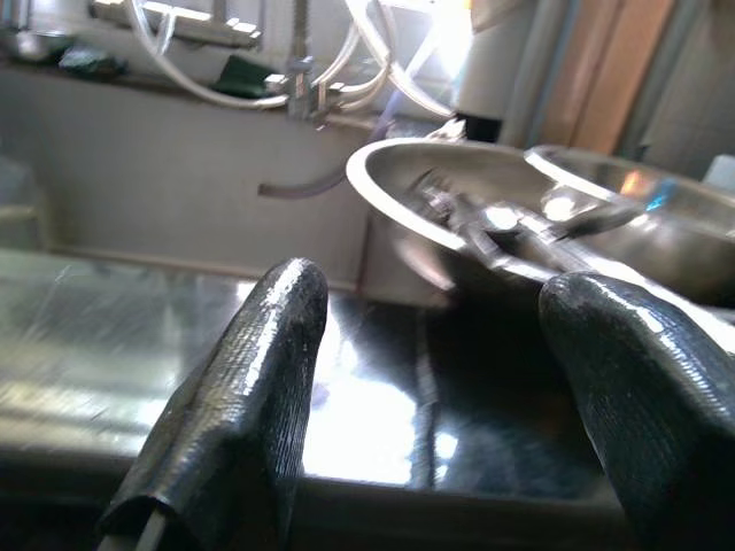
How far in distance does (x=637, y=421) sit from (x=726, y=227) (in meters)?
0.21

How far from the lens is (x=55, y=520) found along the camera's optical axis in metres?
0.10

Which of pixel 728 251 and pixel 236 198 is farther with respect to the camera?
pixel 236 198

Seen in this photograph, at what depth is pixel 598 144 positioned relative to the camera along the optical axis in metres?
0.37

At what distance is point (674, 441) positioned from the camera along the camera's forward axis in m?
0.06

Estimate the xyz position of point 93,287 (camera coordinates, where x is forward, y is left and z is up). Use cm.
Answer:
(14.8, 8.8, -0.7)

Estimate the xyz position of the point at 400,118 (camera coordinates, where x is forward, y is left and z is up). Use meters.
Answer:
(0.549, -0.040, 0.177)

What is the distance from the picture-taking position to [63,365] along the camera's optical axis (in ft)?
0.38

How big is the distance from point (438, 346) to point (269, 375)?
0.313 feet

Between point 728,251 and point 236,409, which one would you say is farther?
point 728,251

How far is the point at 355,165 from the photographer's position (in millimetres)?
198

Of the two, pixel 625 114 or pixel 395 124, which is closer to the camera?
pixel 625 114

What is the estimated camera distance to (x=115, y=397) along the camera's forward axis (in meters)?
0.11

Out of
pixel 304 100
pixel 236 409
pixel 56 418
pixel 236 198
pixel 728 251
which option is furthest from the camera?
pixel 236 198

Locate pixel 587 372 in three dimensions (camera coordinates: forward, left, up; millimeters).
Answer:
(82, -40, -19)

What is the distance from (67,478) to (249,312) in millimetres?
64

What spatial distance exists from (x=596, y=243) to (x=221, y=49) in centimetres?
53.1

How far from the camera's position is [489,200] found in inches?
10.57

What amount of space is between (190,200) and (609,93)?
49.6 cm

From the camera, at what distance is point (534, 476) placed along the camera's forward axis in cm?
10.7

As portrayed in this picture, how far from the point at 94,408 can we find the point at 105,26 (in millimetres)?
600

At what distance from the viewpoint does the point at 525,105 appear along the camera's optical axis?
38.2 centimetres

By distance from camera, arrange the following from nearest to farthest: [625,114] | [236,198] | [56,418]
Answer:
[56,418] → [625,114] → [236,198]
